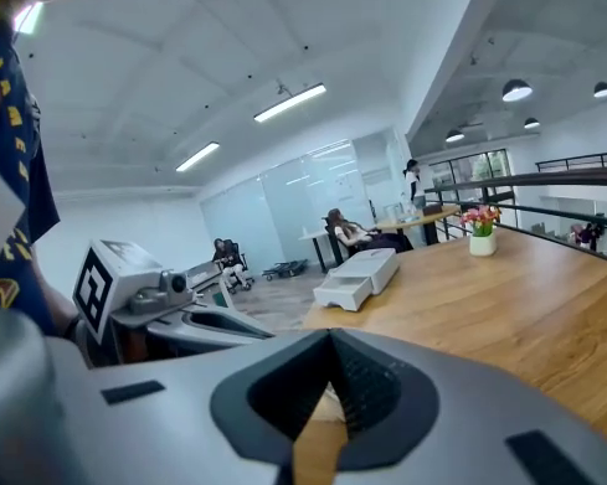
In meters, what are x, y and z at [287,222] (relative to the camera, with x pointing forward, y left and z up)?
(4.215, 0.367, 0.446)

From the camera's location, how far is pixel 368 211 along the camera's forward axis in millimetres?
3567

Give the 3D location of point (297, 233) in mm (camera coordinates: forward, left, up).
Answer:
(4188, 141, 193)

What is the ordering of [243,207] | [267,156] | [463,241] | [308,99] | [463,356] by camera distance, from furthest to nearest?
[243,207] → [267,156] → [308,99] → [463,241] → [463,356]

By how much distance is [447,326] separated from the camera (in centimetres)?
33.8

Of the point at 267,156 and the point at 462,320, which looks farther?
the point at 267,156

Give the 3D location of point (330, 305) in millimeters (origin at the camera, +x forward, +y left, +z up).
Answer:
(639, -94, -225)

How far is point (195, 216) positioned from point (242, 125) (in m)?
2.732

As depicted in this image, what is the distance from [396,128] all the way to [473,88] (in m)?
2.661

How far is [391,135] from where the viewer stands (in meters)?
3.047

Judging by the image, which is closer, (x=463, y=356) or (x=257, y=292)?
(x=463, y=356)

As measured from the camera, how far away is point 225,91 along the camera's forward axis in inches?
107.84

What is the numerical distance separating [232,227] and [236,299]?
6.549 ft

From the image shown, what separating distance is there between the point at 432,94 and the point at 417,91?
31.1cm

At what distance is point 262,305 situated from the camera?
287.3cm

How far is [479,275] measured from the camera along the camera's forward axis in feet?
1.444

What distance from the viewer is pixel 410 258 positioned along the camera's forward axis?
78.7cm

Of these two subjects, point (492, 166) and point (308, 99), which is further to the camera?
point (492, 166)

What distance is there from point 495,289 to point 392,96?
3974 mm

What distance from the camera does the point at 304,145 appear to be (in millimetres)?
3654

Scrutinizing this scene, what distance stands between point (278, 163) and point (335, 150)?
4.204ft

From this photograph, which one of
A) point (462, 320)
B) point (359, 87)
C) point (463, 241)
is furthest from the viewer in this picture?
point (359, 87)

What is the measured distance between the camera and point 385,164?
3374 millimetres
